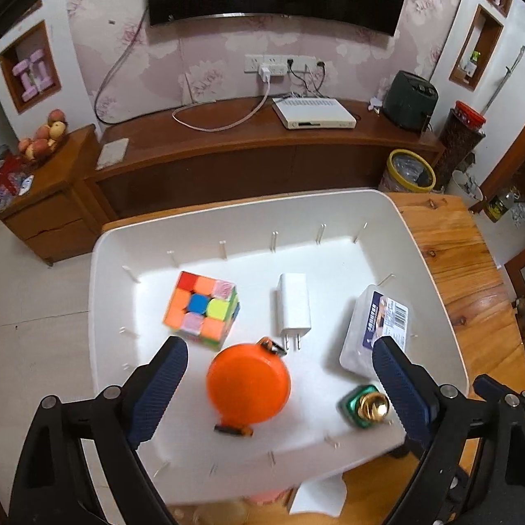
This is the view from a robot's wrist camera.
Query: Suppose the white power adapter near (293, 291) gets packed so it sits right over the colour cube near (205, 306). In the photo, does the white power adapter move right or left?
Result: Left.
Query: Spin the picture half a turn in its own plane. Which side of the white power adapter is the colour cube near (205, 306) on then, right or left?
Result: Right.
